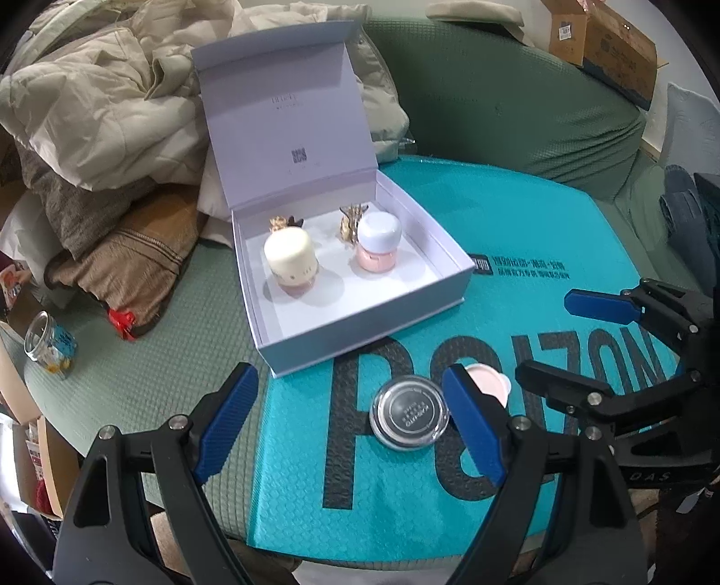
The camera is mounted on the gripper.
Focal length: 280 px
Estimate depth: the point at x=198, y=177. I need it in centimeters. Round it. That's 35 centimeters.
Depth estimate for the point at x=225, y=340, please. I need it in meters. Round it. The point at x=225, y=340 sits about 0.28 meters away.
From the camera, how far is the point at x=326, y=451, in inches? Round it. The point at x=326, y=451 sits about 8 inches away.
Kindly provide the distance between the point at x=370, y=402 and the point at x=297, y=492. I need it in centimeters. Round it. ~11 centimeters
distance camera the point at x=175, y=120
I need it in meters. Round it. I'd estimate 0.25 meters.
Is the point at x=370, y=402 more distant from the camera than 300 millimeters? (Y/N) N.
